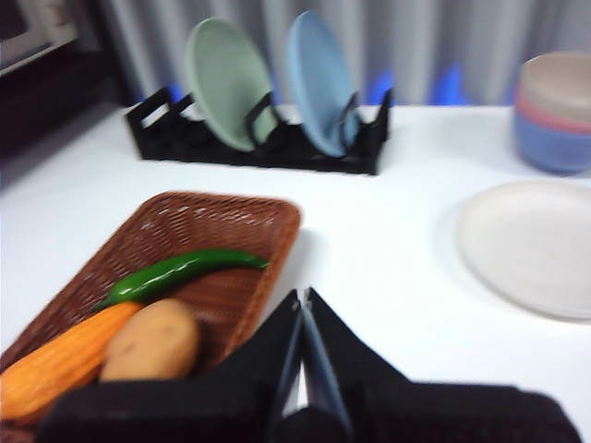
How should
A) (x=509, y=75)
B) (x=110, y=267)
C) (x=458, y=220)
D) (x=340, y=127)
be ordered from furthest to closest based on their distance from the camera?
(x=509, y=75), (x=340, y=127), (x=458, y=220), (x=110, y=267)

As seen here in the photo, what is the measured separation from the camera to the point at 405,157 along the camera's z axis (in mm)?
639

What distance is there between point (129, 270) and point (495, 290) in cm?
38.1

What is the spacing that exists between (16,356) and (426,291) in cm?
37.3

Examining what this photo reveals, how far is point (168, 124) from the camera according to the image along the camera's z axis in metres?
0.710

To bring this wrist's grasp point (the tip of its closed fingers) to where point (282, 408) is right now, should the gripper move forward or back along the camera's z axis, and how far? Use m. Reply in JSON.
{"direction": "back", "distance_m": 0.036}

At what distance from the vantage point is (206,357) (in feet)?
1.253

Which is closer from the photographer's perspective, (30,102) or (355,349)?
(355,349)

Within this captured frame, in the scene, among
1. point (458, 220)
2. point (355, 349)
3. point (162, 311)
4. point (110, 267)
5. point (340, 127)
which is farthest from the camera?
point (340, 127)

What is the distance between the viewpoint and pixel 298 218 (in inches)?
17.36

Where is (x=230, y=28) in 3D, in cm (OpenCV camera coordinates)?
(-11.5, -30.4, 66.1)

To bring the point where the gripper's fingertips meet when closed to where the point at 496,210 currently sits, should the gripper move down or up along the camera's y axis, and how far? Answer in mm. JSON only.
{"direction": "up", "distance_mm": 41}

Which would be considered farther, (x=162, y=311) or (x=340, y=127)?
(x=340, y=127)

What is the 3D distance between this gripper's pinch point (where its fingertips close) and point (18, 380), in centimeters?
28.5

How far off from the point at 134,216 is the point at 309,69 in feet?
1.048

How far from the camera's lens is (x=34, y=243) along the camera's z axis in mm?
566

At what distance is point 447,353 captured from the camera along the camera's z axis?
0.373 meters

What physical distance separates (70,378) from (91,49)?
78.9 cm

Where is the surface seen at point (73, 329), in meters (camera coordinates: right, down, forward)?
(-0.190, 0.091, 0.347)

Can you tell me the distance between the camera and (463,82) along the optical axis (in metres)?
0.750

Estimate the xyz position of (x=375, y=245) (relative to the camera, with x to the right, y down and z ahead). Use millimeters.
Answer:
(86, 30, 493)

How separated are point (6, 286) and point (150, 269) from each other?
0.724 feet

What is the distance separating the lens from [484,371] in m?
0.356

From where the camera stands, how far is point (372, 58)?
76.1 cm

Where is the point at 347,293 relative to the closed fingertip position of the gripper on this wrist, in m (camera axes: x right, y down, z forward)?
(0.046, 0.048, 0.316)

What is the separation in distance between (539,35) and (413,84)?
207 mm

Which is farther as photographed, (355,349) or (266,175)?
(266,175)
